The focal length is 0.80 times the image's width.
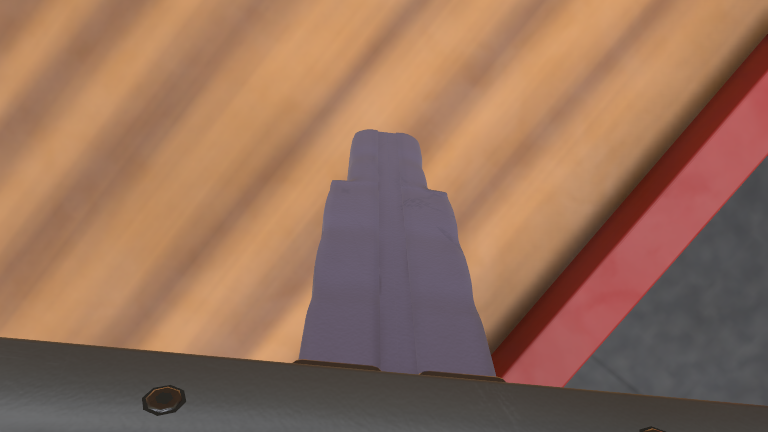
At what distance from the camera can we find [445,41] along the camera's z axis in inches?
12.62

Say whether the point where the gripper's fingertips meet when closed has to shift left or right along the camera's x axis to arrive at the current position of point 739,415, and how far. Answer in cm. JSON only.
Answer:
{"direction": "right", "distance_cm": 4.7}

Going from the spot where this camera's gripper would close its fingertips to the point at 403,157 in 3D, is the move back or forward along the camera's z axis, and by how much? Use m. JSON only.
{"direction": "back", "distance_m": 0.026}

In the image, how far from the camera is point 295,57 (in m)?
0.318

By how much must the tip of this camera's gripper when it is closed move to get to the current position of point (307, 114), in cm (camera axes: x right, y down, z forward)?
(-3.9, -3.6, 11.5)

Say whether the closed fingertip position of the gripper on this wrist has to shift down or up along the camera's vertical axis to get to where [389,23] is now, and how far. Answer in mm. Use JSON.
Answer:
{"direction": "up", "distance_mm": 82}

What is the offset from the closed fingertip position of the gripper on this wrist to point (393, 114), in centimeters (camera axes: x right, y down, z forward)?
(0.6, -3.6, 11.7)

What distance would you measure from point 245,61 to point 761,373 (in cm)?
135.5

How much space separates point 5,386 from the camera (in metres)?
0.069

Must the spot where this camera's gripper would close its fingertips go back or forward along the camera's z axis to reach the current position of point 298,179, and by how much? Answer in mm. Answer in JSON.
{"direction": "forward", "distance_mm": 120}

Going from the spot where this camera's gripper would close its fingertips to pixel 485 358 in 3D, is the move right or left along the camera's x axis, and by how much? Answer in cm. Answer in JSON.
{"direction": "right", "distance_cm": 1.7}

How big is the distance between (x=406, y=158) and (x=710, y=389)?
1.347m

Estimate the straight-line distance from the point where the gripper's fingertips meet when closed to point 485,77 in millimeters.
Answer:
140

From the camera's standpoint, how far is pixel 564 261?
1.123 feet

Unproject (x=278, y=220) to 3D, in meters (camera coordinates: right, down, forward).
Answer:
(-0.056, 0.002, 0.331)

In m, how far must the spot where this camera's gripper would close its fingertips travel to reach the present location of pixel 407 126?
0.123

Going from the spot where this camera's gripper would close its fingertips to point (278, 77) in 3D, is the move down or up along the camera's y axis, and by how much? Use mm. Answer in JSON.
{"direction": "up", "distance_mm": 54}

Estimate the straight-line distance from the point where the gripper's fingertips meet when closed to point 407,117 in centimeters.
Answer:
12.4

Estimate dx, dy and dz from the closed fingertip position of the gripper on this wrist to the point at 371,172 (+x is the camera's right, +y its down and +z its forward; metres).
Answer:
(-0.003, 0.005, -0.041)

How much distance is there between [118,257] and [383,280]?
0.253 m
